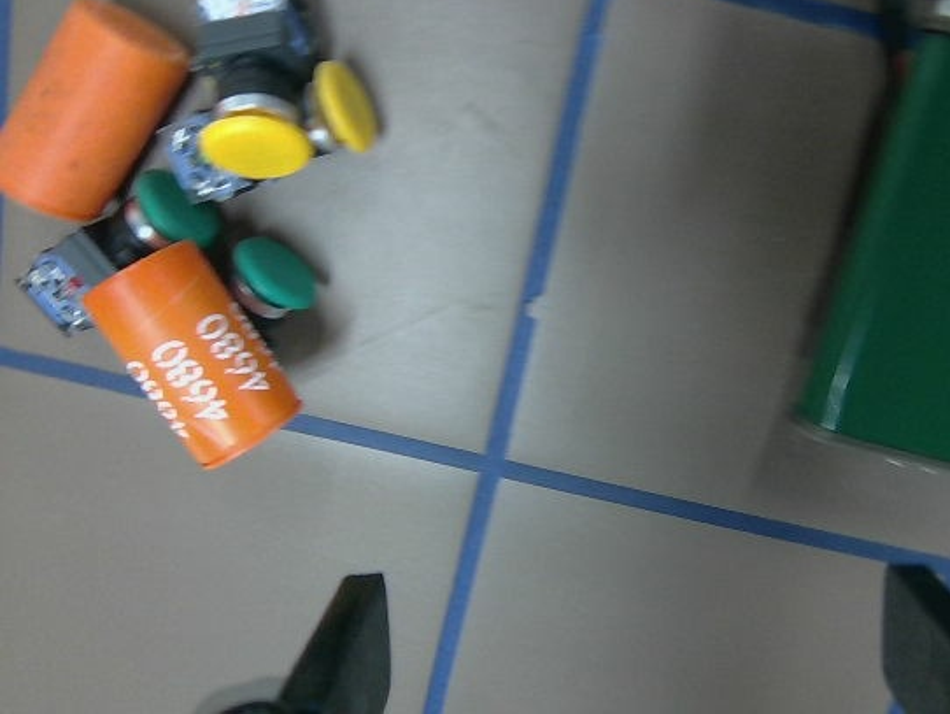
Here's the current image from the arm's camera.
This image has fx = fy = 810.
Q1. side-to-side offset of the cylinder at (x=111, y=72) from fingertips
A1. 19cm to the left

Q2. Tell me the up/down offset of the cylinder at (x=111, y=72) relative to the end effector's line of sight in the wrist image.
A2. 12cm up

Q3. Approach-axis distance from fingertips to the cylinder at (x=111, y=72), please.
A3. 16cm

